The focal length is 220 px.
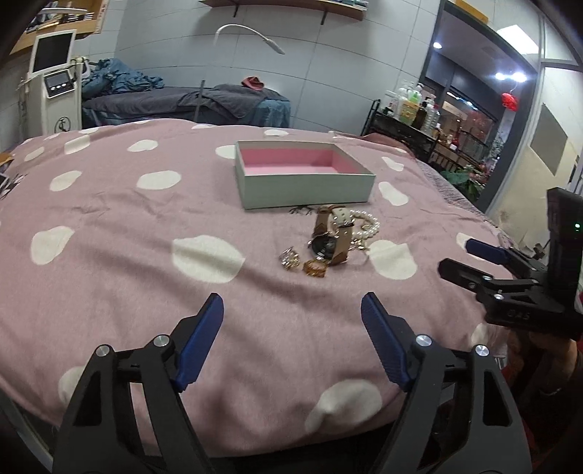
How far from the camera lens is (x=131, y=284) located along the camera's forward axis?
0.15m

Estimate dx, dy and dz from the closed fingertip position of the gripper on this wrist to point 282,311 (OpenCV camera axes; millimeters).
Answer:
(-7, 26, 41)

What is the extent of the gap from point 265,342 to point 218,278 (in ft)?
0.21

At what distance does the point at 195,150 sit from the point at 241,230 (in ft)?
0.87

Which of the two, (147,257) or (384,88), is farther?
(384,88)

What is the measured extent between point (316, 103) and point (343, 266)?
148.1cm

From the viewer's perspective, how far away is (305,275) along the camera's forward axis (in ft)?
0.67

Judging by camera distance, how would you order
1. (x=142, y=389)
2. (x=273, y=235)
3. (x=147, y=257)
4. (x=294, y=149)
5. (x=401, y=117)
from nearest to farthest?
1. (x=142, y=389)
2. (x=147, y=257)
3. (x=273, y=235)
4. (x=294, y=149)
5. (x=401, y=117)

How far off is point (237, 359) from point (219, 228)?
5.58 inches

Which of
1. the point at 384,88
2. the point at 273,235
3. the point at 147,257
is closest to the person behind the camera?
the point at 147,257

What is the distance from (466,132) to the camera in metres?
3.27

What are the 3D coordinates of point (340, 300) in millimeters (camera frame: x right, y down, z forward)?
(41, 55, 181)

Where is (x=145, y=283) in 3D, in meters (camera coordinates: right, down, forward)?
(-0.121, 0.040, 0.154)

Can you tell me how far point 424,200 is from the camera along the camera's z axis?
39.5 centimetres

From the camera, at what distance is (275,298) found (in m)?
0.18

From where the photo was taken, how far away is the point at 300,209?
0.30 meters

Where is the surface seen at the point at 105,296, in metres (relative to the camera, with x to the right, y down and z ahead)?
(-0.156, 0.051, 0.134)

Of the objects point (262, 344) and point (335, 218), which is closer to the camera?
point (262, 344)

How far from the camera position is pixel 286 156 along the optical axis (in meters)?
0.41

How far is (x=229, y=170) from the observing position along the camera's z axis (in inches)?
14.10

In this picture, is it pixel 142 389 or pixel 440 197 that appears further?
pixel 440 197

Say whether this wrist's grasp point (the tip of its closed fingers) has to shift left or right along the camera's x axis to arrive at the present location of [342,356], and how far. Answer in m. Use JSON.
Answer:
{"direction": "right", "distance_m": 0.039}

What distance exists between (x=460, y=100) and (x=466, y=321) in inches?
207.34

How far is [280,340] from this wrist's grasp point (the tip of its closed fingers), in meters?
0.05

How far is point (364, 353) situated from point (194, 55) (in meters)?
2.12

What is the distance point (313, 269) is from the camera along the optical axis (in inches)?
8.44

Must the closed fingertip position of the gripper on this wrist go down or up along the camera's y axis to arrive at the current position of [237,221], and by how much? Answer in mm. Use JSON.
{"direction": "up", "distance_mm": 50}
